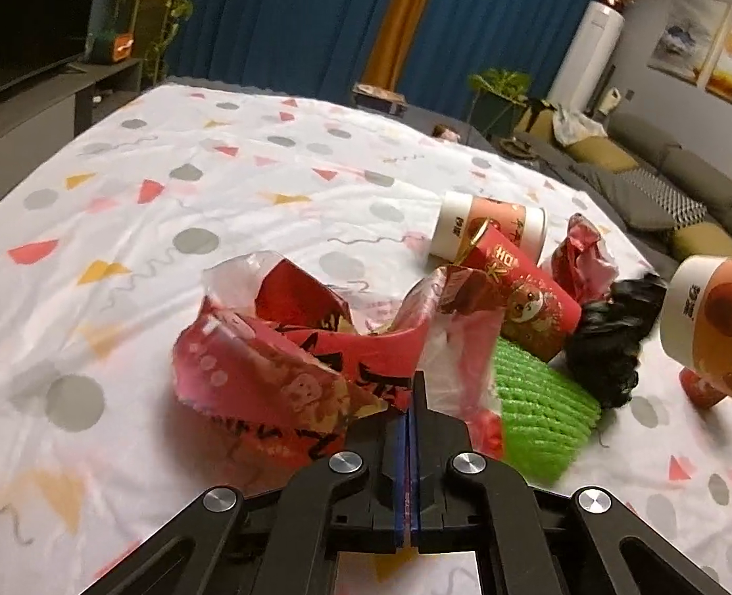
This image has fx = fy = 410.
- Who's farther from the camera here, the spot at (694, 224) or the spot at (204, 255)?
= spot at (694, 224)
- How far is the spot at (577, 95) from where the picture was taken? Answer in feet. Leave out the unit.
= 8.8
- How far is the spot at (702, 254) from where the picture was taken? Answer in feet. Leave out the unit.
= 4.5
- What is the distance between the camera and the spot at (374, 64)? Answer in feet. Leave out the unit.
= 9.2
